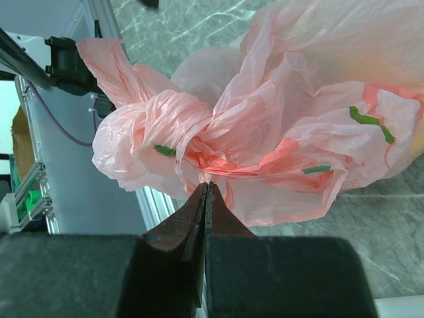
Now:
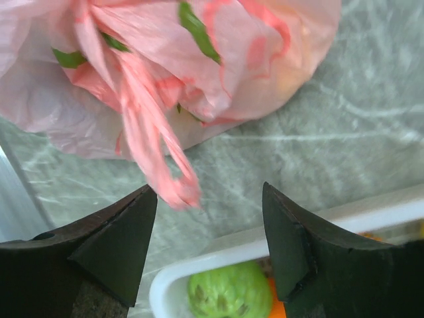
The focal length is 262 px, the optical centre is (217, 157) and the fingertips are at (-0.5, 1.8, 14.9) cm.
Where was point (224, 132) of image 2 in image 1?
[344, 192]
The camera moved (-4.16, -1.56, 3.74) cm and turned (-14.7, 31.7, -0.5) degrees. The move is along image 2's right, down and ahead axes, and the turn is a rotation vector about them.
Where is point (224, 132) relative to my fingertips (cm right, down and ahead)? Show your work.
Same point in image 1: (344, 192)
Lens distortion: small
Without the rotation = (344, 192) rotated by (14.7, -31.7, 0.5) degrees = (189, 123)
Shift in x = 189 - 224 = -35 px
Pixels from centre = 189 - 217 = -28 px
Depth = (focal length * move right - pixels from centre * move ahead) / shift = (262 * (-4.16) - (-28) * 3.74) / (-35) = (-1089.92 - (-104.72)) / (-35) = -985.2 / (-35) = 28.1 cm
Right of the camera = (x - centre x) * depth / focal length = (224 - 217) * 28.1 / 262 = 0.8 cm
Down from the camera = (y - centre y) * depth / focal length = (132 - 157) * 28.1 / 262 = -2.7 cm
From the fingertips = (right, down, depth) - fingertips = (0.8, -2.7, 28.1) - (-0.5, 1.8, 14.9) = (1.3, -4.5, 13.2) cm
Is that point where the fingertips would close? no
